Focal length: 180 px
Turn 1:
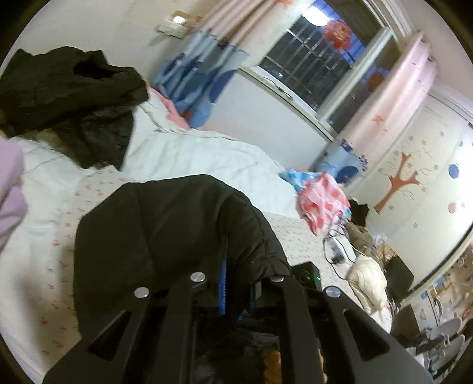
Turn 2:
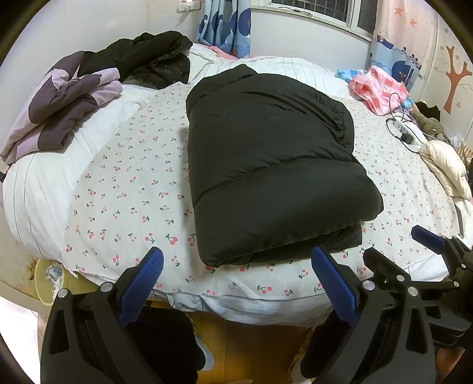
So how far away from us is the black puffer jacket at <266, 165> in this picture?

~17 cm.

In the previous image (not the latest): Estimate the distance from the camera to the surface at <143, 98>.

~45 cm.

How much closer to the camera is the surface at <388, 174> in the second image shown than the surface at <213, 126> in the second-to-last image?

61 cm.

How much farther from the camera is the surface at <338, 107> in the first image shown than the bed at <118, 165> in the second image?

80 cm.

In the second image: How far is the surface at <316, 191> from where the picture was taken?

~15 cm.

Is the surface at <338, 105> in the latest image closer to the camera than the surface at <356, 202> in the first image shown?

Yes.

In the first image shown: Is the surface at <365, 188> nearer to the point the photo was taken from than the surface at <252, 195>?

No.

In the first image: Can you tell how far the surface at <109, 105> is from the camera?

~35 cm.

